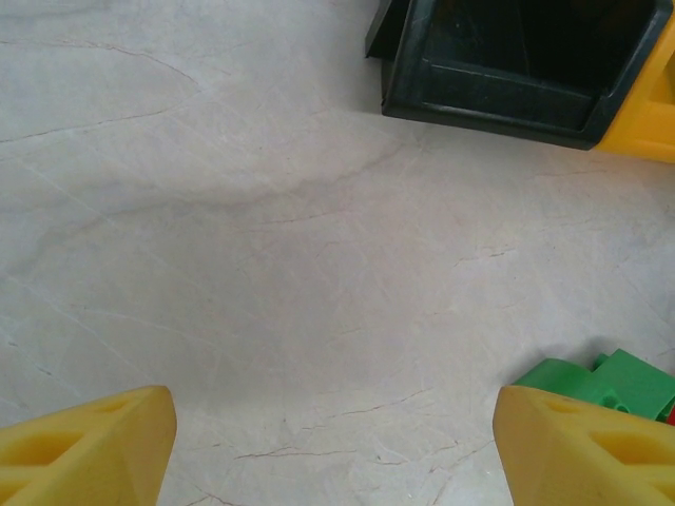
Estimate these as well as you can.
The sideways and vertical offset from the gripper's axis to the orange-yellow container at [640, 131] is 162 mm to the right and 36 mm up.
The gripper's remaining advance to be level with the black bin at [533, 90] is 145 mm.
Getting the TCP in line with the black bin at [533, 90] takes 97 mm to the right and 57 mm up.
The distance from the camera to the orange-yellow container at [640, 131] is 216 mm.
